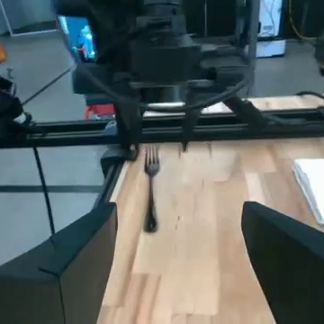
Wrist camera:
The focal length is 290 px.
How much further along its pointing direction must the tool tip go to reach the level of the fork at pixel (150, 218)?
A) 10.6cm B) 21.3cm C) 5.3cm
B) 21.3cm
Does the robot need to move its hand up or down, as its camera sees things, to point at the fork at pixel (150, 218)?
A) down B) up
A) down
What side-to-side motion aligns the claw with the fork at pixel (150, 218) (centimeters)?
1.1cm to the left.
